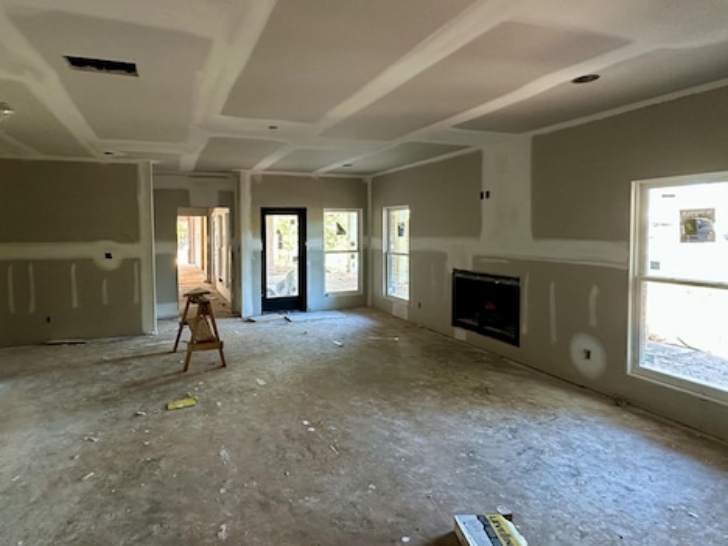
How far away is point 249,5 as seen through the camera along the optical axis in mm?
1679

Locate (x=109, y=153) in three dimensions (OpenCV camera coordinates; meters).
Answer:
(-3.25, -1.53, 4.84)

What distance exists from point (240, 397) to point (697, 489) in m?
3.12

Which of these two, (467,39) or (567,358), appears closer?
(467,39)

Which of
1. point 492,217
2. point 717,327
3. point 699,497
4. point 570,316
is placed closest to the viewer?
point 699,497

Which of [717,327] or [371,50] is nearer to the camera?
[371,50]

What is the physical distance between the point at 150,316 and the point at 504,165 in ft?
16.8

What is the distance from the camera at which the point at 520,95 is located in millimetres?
3213

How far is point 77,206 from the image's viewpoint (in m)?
5.22

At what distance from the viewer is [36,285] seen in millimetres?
5106

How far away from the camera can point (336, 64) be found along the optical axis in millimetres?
2401

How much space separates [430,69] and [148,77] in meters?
1.77

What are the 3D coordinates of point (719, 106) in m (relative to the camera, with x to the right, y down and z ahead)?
(2.45, -1.18, 3.19)

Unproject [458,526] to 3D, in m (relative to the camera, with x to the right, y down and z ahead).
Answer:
(0.43, 1.20, 2.17)

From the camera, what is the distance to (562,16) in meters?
1.99

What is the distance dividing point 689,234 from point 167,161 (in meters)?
5.78

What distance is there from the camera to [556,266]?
4.49 meters

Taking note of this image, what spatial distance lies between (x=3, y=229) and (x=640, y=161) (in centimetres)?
706

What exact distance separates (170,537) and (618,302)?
12.5 feet

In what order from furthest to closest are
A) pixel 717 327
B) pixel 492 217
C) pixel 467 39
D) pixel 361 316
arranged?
pixel 361 316 → pixel 492 217 → pixel 717 327 → pixel 467 39

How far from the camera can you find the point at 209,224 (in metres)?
10.6

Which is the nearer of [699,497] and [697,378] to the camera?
[699,497]

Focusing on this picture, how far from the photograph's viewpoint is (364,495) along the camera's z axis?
2.45 meters
